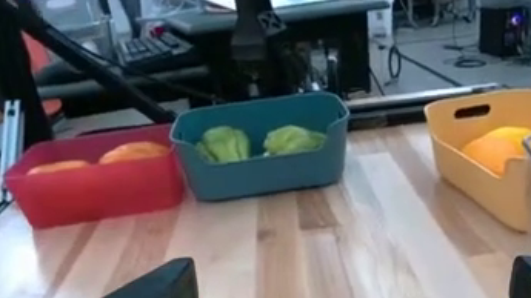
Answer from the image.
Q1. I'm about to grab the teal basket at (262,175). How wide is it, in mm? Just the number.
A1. 182

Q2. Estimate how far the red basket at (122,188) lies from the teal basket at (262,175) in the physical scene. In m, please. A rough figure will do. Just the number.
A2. 0.15

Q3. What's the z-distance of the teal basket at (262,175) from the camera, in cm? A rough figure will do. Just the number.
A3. 56

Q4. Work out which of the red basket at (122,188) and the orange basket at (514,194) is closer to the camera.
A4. orange basket

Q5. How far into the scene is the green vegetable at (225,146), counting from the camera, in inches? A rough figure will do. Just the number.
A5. 24

